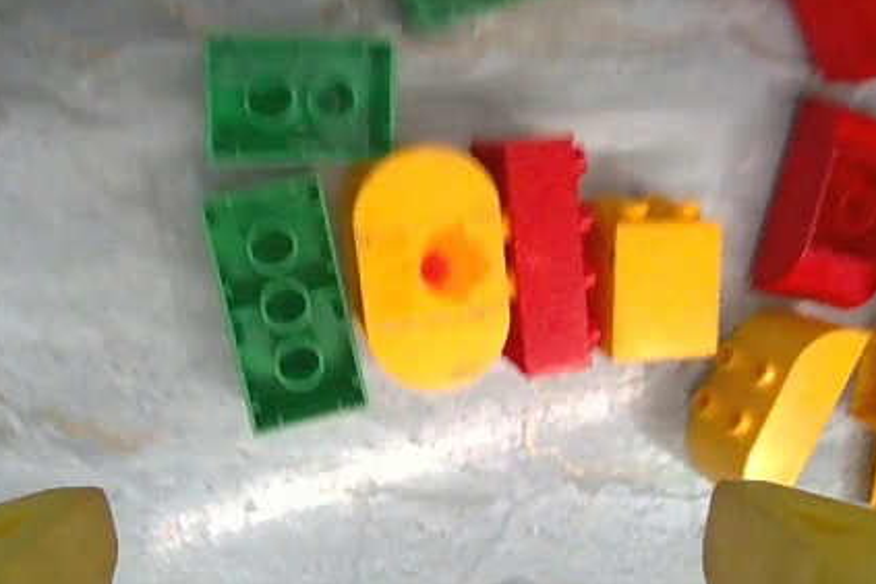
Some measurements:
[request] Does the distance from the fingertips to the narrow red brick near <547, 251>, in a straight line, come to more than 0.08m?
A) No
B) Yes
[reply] B
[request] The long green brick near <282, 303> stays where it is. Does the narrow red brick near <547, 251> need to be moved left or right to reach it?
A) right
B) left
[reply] B
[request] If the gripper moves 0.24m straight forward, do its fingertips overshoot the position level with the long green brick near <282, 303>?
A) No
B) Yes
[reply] B
